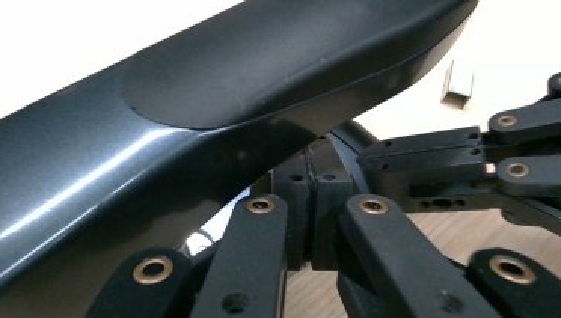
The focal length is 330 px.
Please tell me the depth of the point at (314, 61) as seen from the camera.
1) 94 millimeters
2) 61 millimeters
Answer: 2)
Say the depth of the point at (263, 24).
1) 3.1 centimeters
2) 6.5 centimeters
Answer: 2)
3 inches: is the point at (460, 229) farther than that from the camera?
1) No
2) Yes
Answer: 2)
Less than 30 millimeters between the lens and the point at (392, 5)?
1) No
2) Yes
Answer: 1)
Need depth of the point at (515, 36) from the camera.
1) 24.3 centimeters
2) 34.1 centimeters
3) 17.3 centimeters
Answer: 1)
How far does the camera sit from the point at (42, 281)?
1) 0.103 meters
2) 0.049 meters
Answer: 2)
